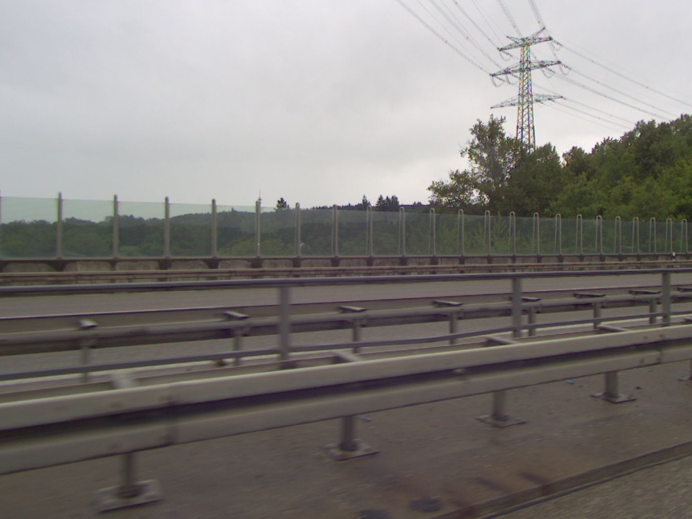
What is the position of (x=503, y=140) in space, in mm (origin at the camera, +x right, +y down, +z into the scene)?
(16963, -12314, 59553)

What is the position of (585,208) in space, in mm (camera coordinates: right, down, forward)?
(20784, -4233, 47964)

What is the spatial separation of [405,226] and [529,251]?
918 cm

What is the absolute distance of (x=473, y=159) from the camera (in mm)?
66826

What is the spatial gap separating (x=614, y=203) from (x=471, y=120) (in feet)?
73.5

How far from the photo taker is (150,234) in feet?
77.7

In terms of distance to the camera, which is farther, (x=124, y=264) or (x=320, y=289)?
(x=124, y=264)

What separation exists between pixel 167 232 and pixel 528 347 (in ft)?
72.7

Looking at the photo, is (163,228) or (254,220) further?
(254,220)

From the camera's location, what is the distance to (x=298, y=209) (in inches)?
1062

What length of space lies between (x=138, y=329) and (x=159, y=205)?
1987 centimetres

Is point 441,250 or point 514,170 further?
point 514,170

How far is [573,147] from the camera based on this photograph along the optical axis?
72611 millimetres

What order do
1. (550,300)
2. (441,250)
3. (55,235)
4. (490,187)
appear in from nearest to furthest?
1. (550,300)
2. (55,235)
3. (441,250)
4. (490,187)

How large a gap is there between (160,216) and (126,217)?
136 centimetres

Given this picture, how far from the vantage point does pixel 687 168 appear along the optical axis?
4919 cm

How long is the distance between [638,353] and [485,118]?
61605 mm

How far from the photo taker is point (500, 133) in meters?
63.6

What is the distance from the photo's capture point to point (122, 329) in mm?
4965

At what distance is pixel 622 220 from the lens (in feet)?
148

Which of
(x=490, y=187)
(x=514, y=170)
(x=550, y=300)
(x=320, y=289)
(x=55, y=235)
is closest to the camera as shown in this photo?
(x=550, y=300)

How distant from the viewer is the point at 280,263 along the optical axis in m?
25.1

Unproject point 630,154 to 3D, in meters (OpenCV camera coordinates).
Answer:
(30.43, -10.82, 58.74)
